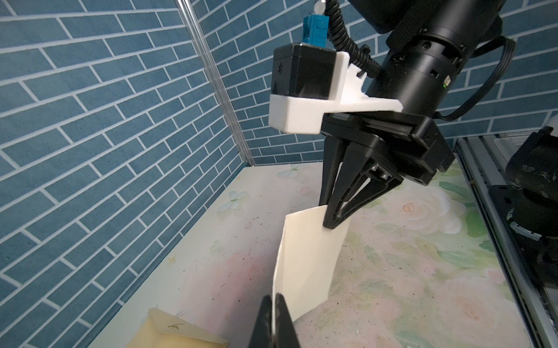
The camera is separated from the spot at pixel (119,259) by 50.2 centimetres.
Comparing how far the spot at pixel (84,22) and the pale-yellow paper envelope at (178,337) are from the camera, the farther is the spot at pixel (84,22).
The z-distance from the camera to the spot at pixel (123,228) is 50.6 centimetres.
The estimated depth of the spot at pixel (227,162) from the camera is 81.5 centimetres.
